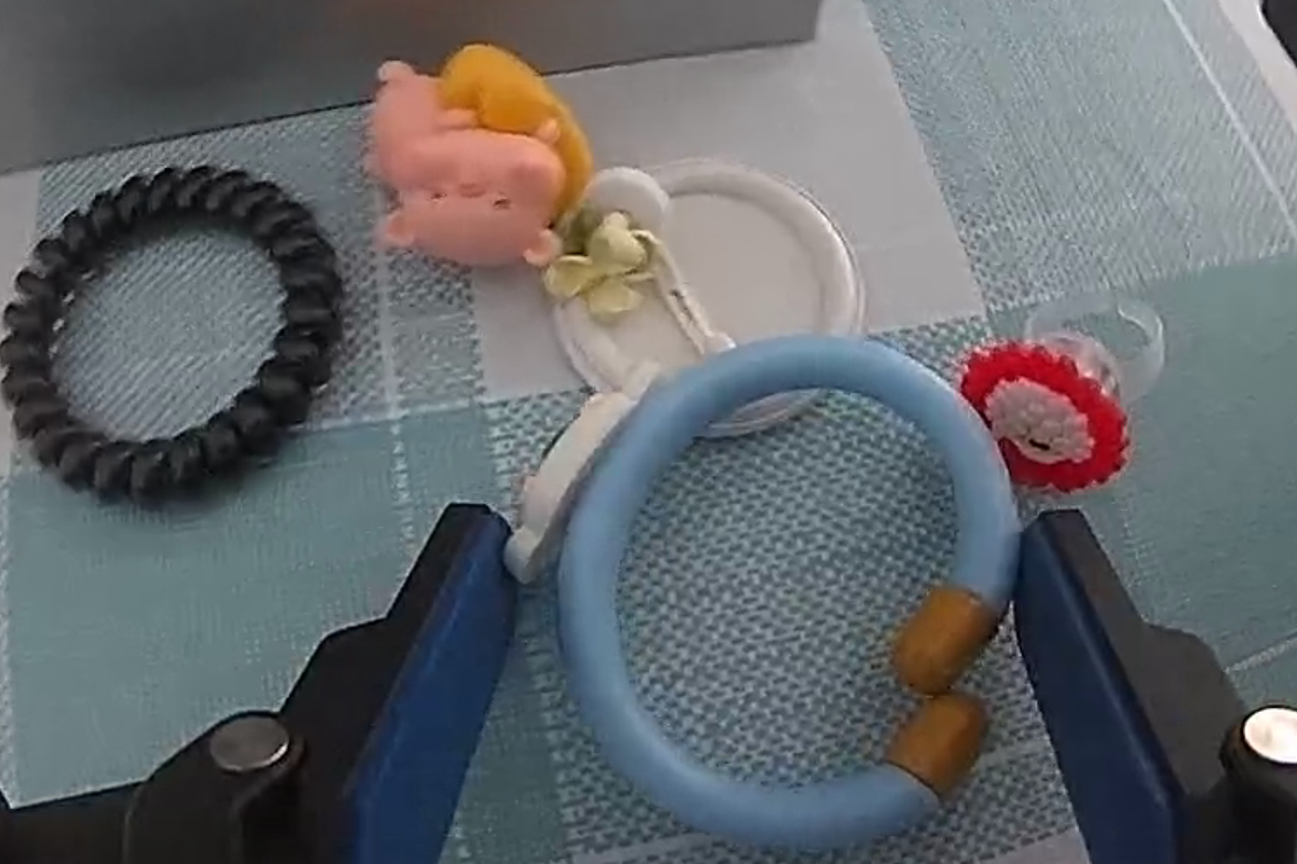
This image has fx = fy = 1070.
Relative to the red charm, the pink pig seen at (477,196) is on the left in the image.
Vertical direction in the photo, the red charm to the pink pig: up.
